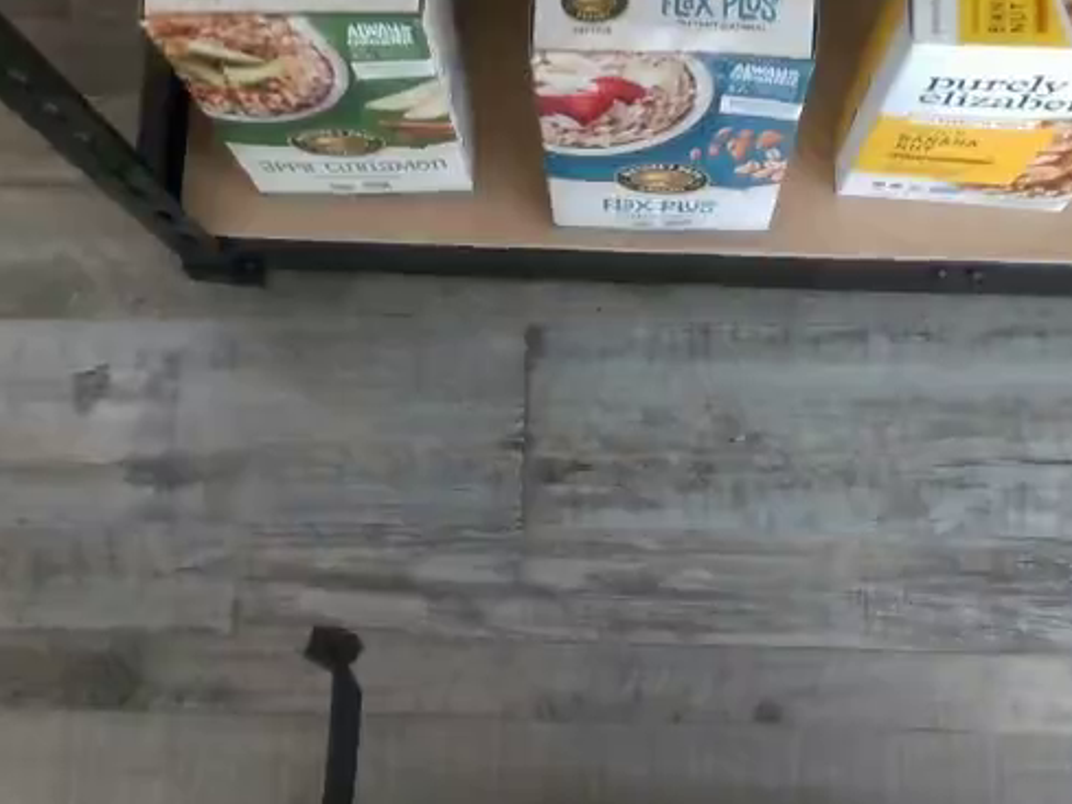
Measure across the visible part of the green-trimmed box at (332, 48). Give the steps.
Actual size ≈ 13.8 cm
Edges: (154, 48), (454, 48)
Size in pixels = 454 - 154 = 300 px
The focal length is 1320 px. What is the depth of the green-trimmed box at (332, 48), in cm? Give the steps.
Distance = focal length * actual size / size in pixels = 1320 * 13.8 / 300 = 60.7 cm
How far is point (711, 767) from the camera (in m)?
0.801
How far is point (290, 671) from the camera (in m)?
0.820
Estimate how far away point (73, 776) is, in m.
0.817
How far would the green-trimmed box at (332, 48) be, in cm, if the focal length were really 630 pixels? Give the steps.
Distance = focal length * actual size / size in pixels = 630 * 13.8 / 300 = 29.0 cm
